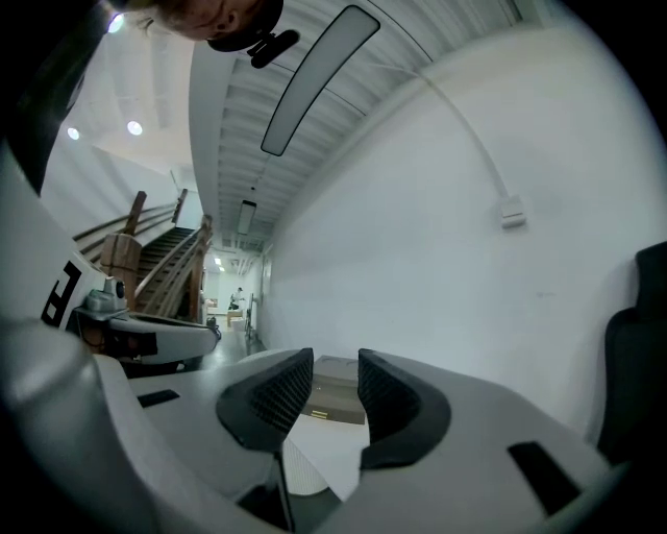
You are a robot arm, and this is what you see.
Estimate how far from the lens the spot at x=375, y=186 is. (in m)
Approximately 0.923 m.

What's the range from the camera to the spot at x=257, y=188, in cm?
Approximately 209.6 cm.

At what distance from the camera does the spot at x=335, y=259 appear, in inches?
Approximately 46.1 in.

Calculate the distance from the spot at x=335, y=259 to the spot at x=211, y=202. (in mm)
Approximately 2440 mm.

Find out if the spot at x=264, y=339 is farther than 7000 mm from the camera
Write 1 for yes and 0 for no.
0

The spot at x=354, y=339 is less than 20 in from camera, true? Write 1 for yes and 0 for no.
0

